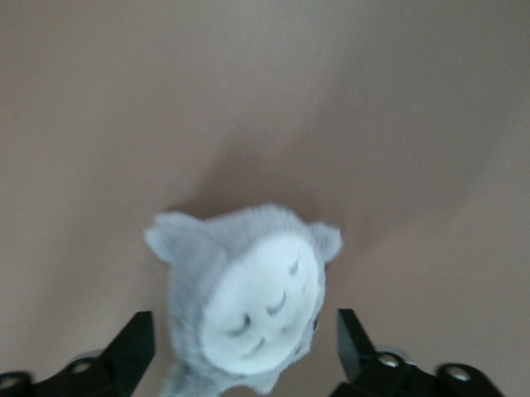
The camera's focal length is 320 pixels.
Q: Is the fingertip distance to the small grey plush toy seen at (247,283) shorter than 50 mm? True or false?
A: True
